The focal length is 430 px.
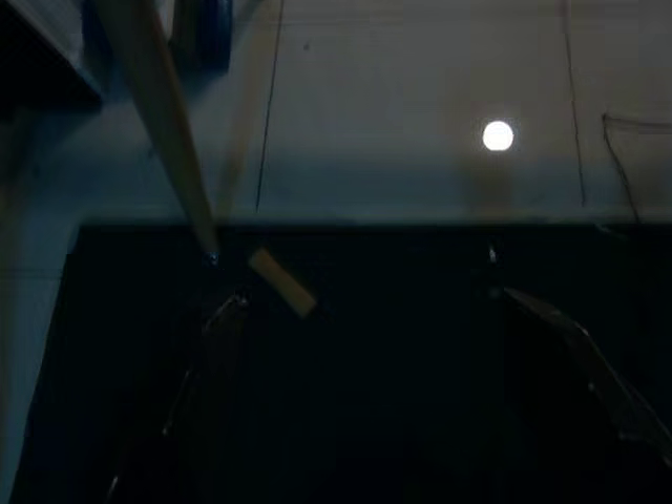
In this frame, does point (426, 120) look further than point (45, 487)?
Yes

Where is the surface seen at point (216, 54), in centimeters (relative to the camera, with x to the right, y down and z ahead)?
(-25.7, -42.2, 90.2)

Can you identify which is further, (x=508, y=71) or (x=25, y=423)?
(x=508, y=71)

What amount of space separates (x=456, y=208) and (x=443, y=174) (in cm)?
7.2

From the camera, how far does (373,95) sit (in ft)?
2.845

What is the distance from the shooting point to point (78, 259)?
802mm

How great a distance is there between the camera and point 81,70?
0.847 m

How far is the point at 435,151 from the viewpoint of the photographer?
2.687 ft

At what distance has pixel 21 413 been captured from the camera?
70.9 cm

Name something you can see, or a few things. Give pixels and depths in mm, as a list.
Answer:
- small tan strip [280, 280]: 758 mm

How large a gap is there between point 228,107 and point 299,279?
0.410 metres

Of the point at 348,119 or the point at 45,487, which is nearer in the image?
the point at 45,487

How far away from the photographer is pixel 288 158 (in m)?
0.844

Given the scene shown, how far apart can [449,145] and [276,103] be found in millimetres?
365

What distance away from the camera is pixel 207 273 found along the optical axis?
0.770 metres

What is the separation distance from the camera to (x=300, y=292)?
2.455 ft

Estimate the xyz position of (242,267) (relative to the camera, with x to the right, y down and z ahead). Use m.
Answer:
(-0.173, 0.028, 0.772)

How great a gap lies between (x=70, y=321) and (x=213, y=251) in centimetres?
28.5
